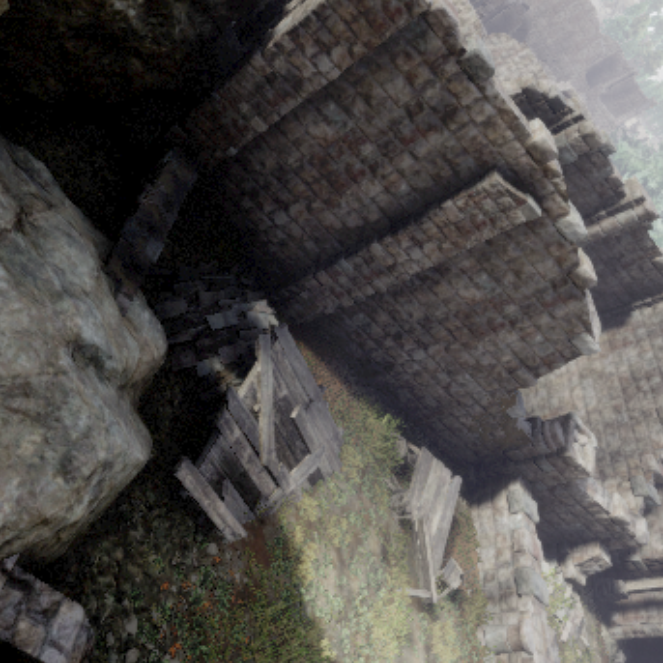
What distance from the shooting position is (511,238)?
47.5 ft

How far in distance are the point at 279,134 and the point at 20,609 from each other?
32.2 feet

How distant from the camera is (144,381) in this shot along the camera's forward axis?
1089 centimetres

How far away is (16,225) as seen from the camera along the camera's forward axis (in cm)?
882

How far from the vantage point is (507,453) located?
2026cm

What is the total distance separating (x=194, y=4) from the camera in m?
11.3

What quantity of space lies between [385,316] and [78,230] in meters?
8.95

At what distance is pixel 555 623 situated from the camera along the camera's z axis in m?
22.2

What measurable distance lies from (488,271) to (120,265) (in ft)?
28.9

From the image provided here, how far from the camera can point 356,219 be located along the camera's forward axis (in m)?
14.6

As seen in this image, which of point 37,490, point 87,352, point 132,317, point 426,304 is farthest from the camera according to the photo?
point 426,304

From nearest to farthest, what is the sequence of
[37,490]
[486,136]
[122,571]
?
[37,490] < [122,571] < [486,136]

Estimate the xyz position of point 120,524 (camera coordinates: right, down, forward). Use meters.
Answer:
(-3.44, 3.04, 10.21)

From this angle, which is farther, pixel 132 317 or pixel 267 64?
pixel 267 64

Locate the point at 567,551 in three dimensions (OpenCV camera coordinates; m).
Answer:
(7.78, 7.18, 23.46)

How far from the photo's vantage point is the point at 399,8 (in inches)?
415

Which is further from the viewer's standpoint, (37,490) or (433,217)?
(433,217)

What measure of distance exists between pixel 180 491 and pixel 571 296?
10130 mm

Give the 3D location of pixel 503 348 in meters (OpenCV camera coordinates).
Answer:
(4.42, 0.31, 17.19)

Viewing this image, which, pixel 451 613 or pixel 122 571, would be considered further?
pixel 451 613

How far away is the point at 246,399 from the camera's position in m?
12.3

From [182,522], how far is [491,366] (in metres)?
9.84

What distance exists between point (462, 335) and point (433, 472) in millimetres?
3864
